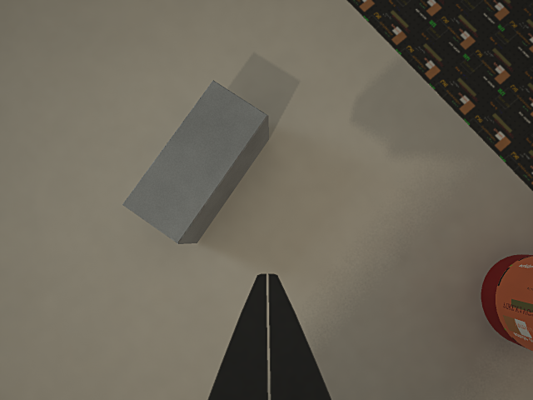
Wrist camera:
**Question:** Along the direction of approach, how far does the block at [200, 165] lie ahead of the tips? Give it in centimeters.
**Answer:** 9.4 cm.

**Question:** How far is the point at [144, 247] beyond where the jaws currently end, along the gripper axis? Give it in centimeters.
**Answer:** 10.0 cm.

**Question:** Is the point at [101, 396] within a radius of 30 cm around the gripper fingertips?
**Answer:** Yes.

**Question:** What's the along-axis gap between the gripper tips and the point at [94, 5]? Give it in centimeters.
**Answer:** 23.0 cm.

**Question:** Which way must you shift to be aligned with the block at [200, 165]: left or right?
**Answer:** Left.

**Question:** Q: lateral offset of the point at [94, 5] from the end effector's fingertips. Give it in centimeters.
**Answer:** Left: 14.1 cm.

